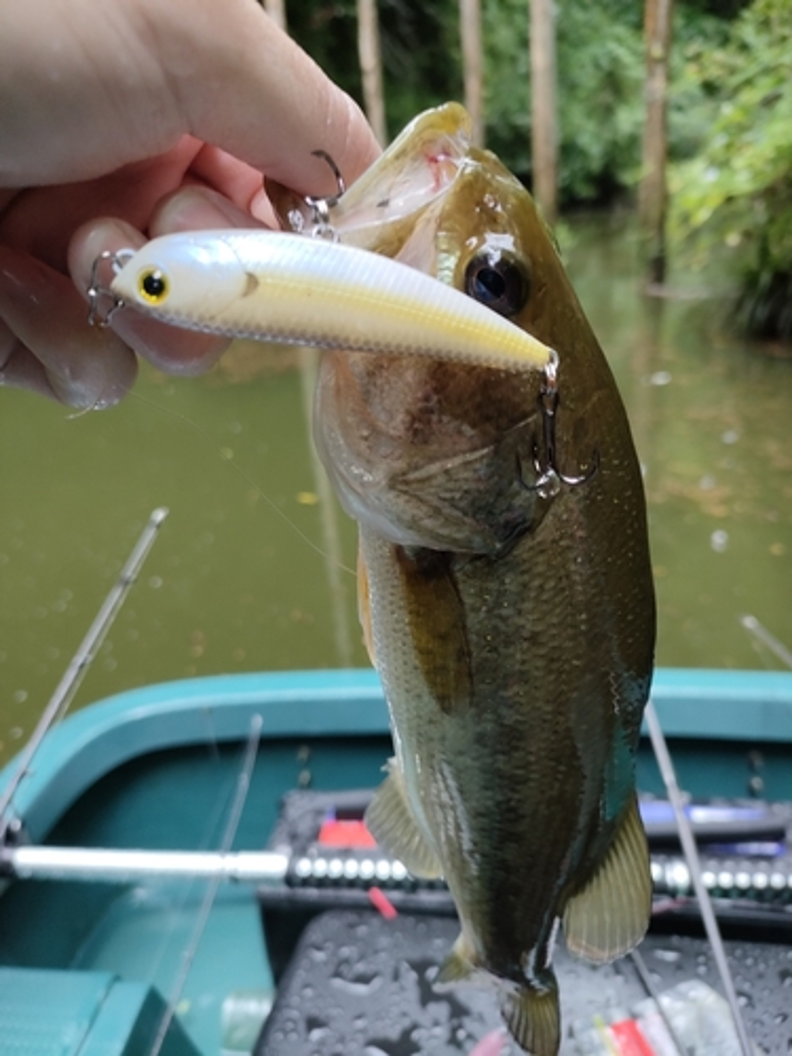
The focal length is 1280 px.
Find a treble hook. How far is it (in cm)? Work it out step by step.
Pixel: (550, 465)
Endpoints: (552, 349), (554, 495)
Apparent span = √((554 − 552)² + (495 − 349)²) = 146 px
Physical span ≈ 3.3 cm
Depth = focal length × physical span ÷ apparent span = 1280 × 3.3 ÷ 146 = 28.9 cm
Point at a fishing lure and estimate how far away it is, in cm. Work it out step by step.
Pixel: (309, 298)
Endpoints: (98, 260), (550, 349)
Apparent span = √((550 − 98)² + (349 − 260)²) = 461 px
Physical span ≈ 8.0 cm
Depth = focal length × physical span ÷ apparent span = 1280 × 8.0 ÷ 461 = 22.2 cm
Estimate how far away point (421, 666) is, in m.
0.308
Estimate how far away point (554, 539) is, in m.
0.294
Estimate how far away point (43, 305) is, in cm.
36.5
